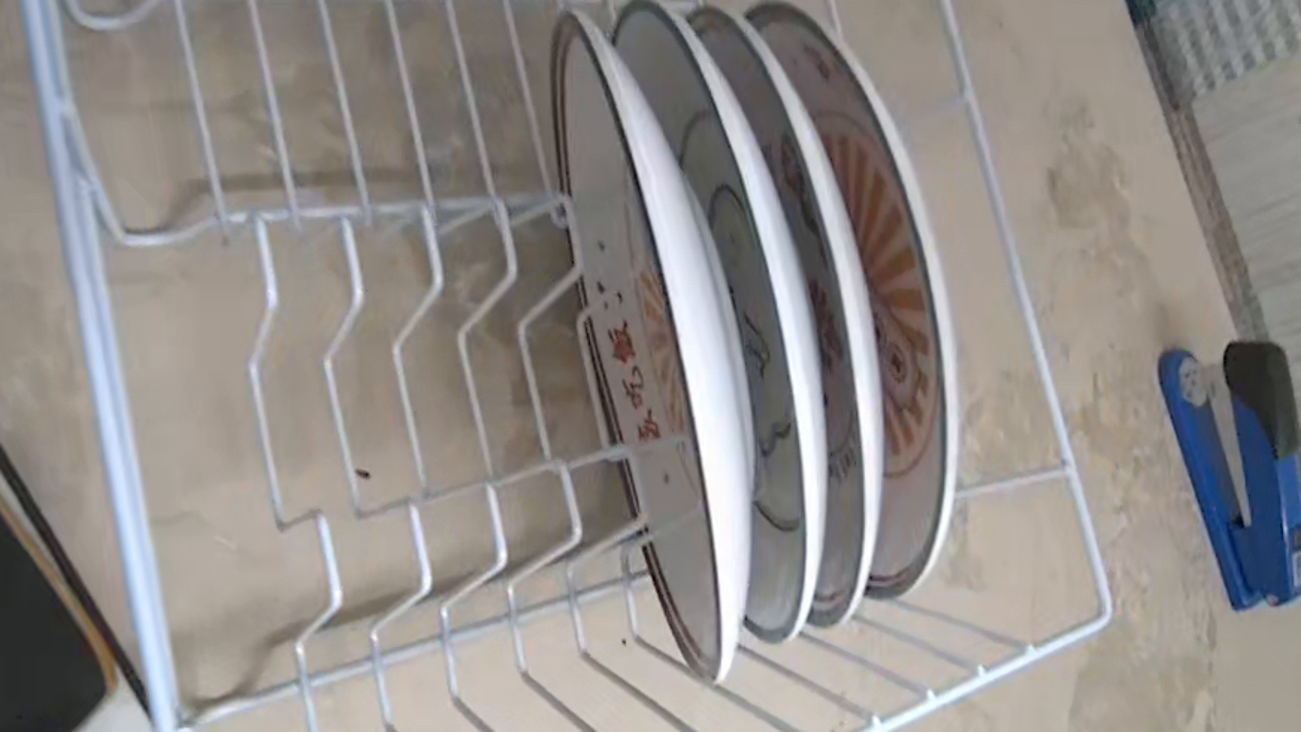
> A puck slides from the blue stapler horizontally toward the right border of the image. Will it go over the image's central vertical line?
no
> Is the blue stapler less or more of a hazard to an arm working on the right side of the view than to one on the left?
more
